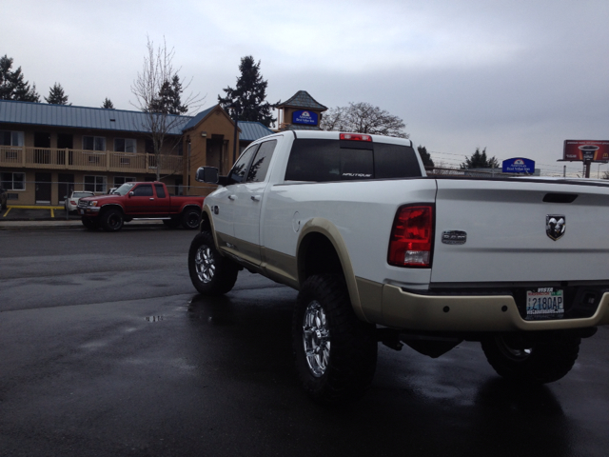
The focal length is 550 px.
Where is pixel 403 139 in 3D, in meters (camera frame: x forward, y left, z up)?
(6.22, -1.11, 1.00)

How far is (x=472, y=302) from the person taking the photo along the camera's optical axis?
3.19 m

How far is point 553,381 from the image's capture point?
4551mm

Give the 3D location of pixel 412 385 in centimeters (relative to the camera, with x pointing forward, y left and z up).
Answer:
(453, -88, -128)

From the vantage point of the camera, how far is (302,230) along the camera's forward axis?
439 cm

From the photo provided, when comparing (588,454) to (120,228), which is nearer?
(588,454)

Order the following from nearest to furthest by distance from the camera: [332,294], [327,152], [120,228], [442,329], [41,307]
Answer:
[442,329]
[332,294]
[327,152]
[41,307]
[120,228]

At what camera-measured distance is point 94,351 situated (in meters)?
5.16

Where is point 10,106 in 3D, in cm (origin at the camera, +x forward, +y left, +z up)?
(3741, 1979, 824)

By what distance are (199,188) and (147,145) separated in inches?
404

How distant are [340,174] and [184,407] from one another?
2.80m

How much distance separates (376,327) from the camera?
379cm

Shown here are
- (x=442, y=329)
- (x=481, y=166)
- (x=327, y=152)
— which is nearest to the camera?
(x=442, y=329)

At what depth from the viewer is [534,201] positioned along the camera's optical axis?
3.37 metres

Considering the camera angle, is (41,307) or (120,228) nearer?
(41,307)

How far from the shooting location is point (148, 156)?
125ft

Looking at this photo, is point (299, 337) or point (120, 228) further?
point (120, 228)

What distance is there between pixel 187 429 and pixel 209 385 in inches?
32.0

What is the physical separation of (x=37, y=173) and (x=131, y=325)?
120ft

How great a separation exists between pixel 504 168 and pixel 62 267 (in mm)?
50232

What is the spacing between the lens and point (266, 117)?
66688mm

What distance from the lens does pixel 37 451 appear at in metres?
3.19

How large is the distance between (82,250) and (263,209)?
945 centimetres
